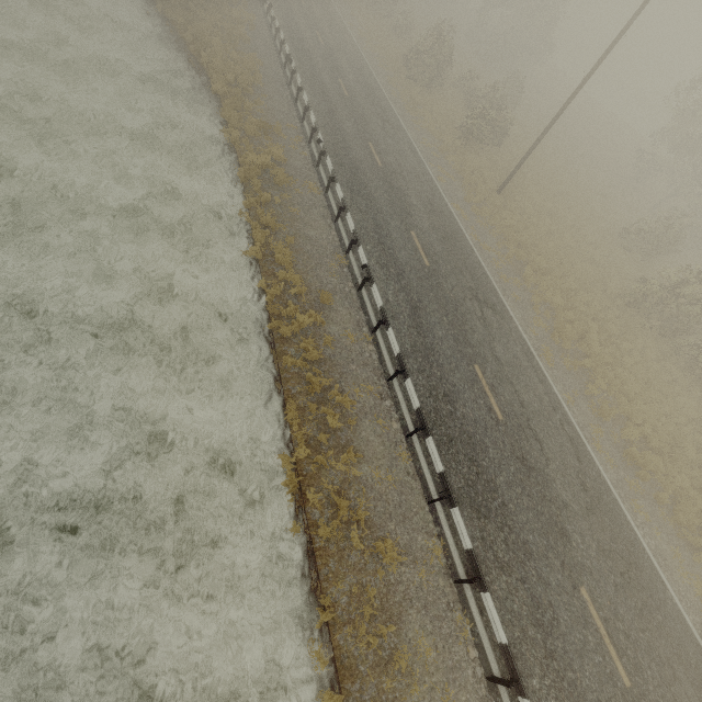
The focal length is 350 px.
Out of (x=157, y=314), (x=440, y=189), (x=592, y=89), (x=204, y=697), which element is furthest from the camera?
(x=592, y=89)

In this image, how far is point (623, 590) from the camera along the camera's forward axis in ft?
34.7

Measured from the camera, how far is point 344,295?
13.7 m

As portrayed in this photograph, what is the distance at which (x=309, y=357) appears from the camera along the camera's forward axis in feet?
36.9

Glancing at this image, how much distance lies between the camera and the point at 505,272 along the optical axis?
1822 cm

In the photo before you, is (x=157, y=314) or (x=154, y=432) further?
(x=157, y=314)

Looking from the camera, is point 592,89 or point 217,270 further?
point 592,89

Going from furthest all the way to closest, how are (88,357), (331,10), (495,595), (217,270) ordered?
(331,10) > (217,270) > (88,357) > (495,595)

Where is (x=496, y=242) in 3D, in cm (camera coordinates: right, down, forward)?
(809, -601, 1953)

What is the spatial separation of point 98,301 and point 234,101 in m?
13.3

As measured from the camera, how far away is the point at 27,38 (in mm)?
16578

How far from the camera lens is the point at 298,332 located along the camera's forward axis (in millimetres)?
11984

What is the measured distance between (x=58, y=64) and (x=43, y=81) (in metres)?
1.79

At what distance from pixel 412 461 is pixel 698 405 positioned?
16.7 meters

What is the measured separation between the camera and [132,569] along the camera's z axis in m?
7.90

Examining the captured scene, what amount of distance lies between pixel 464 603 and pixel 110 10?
32.9 m

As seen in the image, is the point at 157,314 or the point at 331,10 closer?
the point at 157,314

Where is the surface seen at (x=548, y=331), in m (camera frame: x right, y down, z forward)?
(9.44, -0.92, 16.73)

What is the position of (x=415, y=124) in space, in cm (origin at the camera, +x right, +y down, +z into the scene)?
(448, -1581, 2450)

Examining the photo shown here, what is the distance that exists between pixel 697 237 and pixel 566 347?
22.4 metres

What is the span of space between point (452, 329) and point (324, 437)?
23.5 ft

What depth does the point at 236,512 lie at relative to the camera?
9125mm
